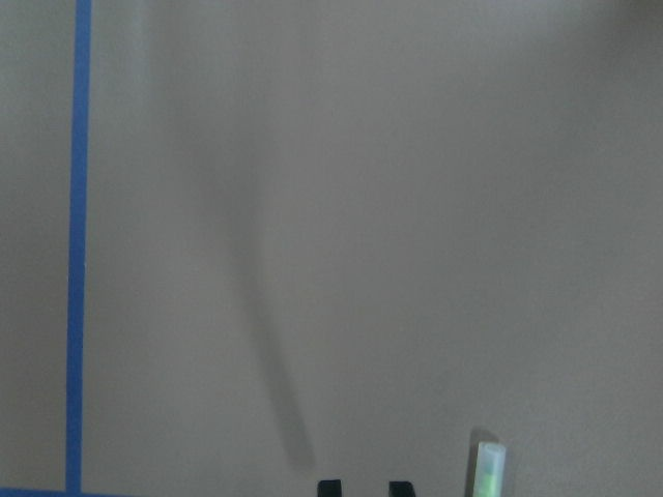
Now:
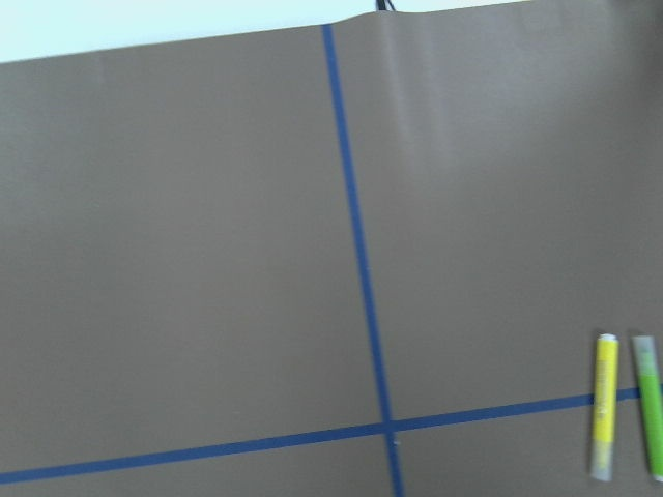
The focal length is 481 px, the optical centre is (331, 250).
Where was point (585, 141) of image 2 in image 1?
[481, 110]
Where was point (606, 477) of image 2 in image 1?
out of view
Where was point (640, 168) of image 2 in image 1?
[565, 172]
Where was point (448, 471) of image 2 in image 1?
out of view
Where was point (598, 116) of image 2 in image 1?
[513, 69]
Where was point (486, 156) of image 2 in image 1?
[306, 111]
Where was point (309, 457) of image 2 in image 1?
out of view
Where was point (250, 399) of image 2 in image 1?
out of view
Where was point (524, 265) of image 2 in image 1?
[333, 300]
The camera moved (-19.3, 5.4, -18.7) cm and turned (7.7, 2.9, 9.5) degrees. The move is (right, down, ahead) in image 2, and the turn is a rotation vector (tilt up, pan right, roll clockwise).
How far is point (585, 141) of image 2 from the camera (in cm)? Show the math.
Match in image 1: (481, 110)
Lens distortion: small
Without the rotation = (481, 110) rotated by (-7.7, -2.9, -9.5) degrees = (432, 159)
Parallax in x = 432 - 585 = -153 px
Pixels from centre = 432 - 331 = 101 px
Depth = (focal length · move right - pixels from centre · move ahead) / parallax = (481 · (-19.3) - 101 · (-18.7)) / (-153) = (-9283.3 - (-1888.7)) / (-153) = -7394.6 / (-153) = 48.3 cm
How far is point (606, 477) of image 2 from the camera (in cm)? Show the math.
Match in image 1: out of view, so can't triangulate
Estimated depth ≈ 44.9 cm
